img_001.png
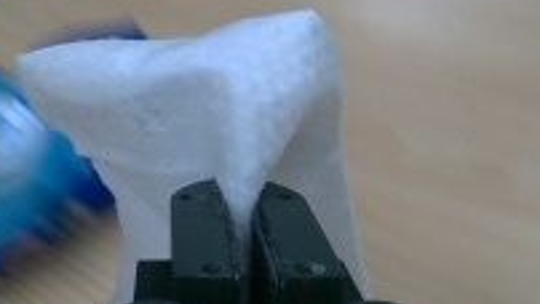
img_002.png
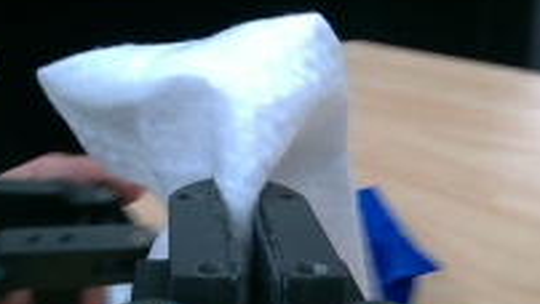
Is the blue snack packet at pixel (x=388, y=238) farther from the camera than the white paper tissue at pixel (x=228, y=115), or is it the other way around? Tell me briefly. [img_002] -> The blue snack packet, I'd say.
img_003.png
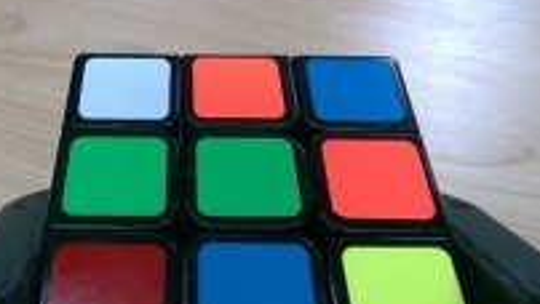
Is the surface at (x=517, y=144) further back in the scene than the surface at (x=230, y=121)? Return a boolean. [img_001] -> True
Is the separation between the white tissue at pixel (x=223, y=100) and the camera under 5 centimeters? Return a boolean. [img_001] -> False
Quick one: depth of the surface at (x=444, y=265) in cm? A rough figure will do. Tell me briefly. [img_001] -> Roughly 23 centimeters from the viewpoint.
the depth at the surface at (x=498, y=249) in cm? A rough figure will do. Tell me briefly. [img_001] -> That's 23 centimeters.
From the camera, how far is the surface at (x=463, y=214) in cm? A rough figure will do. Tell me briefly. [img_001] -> 25 centimeters from the camera.
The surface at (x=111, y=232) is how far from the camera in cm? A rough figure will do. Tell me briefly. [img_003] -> Roughly 7 centimeters.
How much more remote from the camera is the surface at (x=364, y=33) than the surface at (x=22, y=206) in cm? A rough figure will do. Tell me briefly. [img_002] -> 133 centimeters.
